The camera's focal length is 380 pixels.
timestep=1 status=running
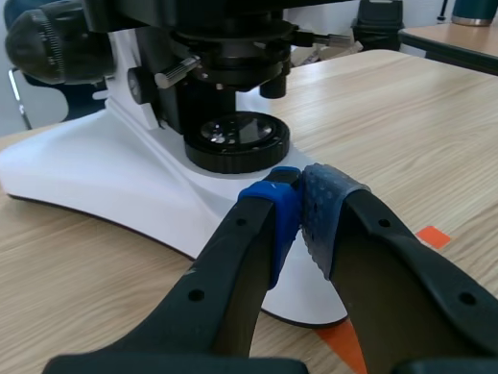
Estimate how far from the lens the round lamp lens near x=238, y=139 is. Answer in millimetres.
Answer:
roughly 216 mm
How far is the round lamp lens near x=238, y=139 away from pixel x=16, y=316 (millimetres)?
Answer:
roughly 166 mm
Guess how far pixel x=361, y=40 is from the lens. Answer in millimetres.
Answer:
roughly 2103 mm
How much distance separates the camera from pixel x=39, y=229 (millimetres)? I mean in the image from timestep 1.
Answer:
roughly 292 mm
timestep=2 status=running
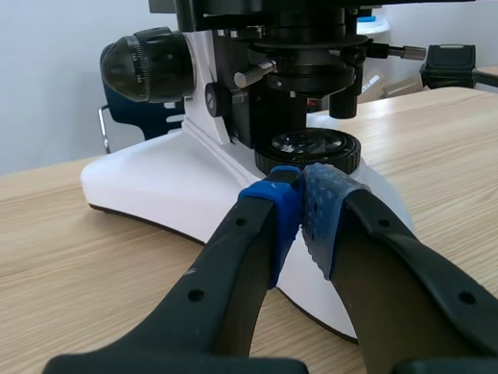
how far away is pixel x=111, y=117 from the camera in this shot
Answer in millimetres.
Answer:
roughly 1118 mm
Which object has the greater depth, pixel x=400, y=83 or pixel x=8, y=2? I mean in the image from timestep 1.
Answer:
pixel x=8, y=2
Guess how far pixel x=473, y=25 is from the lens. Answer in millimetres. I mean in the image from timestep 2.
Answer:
roughly 2018 mm
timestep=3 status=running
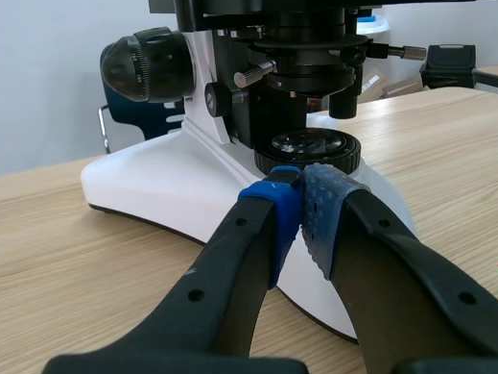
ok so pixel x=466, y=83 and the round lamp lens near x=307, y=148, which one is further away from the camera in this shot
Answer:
pixel x=466, y=83
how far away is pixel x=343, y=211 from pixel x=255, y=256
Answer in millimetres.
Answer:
roughly 28 mm
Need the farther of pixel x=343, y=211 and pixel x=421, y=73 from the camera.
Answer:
pixel x=421, y=73
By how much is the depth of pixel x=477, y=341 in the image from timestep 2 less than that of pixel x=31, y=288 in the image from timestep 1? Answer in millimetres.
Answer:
187 mm
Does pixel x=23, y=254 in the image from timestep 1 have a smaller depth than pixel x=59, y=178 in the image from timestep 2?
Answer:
yes
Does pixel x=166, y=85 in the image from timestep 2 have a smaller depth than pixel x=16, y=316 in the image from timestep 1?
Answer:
no
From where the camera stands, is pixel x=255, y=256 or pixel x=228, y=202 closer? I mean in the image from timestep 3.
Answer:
pixel x=255, y=256
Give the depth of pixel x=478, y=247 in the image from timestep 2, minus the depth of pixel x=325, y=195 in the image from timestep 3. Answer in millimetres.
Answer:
152 mm
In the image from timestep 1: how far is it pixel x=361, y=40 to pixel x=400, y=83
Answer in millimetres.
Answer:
roughly 1748 mm
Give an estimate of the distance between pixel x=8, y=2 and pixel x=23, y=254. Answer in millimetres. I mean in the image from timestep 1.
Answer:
roughly 904 mm
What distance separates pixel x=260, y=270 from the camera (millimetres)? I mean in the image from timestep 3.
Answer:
roughly 96 mm
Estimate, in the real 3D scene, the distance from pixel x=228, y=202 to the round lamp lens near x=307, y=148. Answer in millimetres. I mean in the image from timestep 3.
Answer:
roughly 58 mm
